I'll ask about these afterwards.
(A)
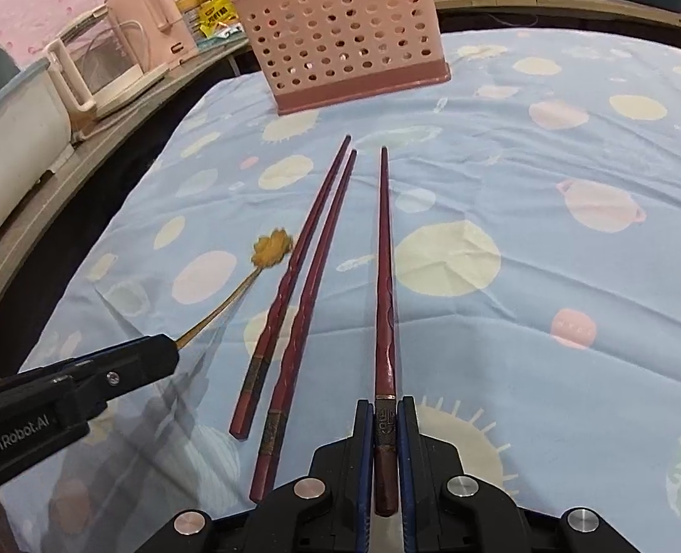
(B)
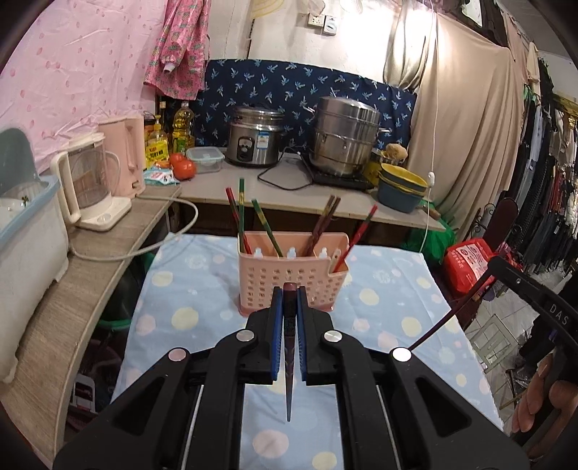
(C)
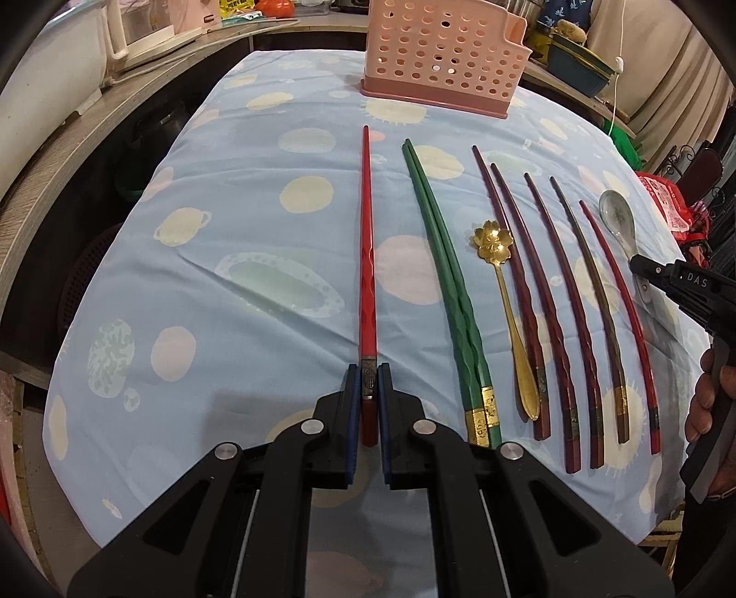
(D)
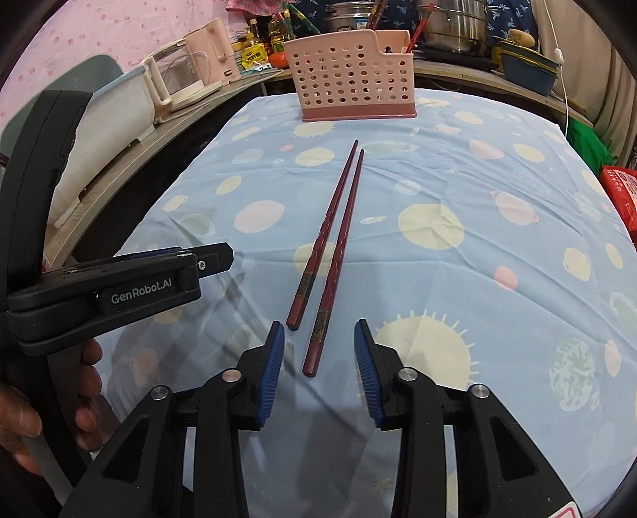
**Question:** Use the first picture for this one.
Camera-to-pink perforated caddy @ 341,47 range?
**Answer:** 32.5 cm

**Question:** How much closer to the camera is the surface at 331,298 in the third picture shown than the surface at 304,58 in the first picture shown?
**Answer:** 19.9 cm

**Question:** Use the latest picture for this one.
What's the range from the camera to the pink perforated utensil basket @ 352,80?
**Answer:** 27.8 cm

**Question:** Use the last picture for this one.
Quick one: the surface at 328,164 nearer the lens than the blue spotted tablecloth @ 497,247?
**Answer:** no

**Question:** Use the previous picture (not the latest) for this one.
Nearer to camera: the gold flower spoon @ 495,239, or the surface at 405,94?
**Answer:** the gold flower spoon @ 495,239

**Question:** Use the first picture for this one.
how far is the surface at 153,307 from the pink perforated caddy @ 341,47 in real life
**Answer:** 28.0 cm

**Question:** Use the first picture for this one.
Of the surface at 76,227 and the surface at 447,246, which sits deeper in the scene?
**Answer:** the surface at 76,227

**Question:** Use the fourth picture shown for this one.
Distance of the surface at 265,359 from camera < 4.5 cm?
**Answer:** no

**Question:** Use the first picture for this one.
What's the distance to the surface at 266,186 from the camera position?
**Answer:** 29.1 cm

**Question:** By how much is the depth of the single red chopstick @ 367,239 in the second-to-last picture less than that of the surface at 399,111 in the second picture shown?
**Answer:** 82.8 cm

